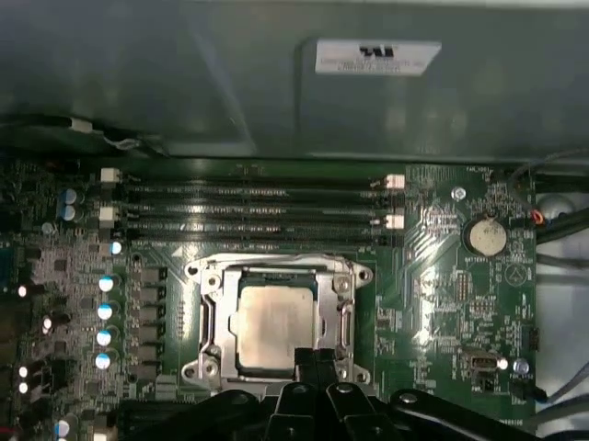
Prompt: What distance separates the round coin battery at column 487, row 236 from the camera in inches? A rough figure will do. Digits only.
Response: 8

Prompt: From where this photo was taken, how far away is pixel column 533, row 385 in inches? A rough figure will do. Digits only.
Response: 8

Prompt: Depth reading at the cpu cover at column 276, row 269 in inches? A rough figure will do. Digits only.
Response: 8

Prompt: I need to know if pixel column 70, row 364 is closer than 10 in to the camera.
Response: Yep.

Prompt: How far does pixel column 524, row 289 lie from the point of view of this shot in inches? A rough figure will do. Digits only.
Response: 8

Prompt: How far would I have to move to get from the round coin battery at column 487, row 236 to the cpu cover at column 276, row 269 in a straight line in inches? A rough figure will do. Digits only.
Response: 5

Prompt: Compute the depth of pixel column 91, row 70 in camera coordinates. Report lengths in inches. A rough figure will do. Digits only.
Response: 4

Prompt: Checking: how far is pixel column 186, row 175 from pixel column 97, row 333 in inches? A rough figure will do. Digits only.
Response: 4

